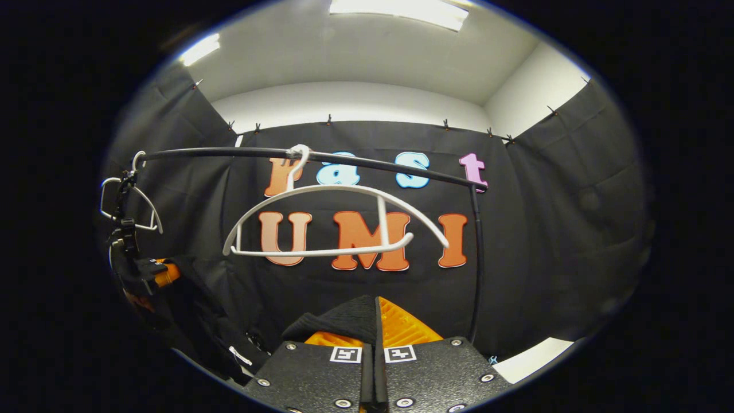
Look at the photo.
Prompt: Give the depth of the surface at (230,165) relative to the camera. No need to be exact.
Response: 89 centimeters

Prompt: Any idea how far the surface at (230,165) is from the surface at (451,172)? No need to be exact.
Response: 136 centimeters

Prompt: Could you check which is nearer to the camera, the surface at (411,278) or the surface at (259,124)?
Response: the surface at (411,278)

Prompt: how far is the surface at (371,125) from the surface at (259,124) in real life
No need to be exact.
Response: 88 centimeters

Prompt: Any idea how far the surface at (236,170) is from the surface at (411,278)? No need to be exact.
Response: 124 centimeters

Prompt: Report the depth value at the surface at (371,125). No need to be exact.
Response: 108 centimeters

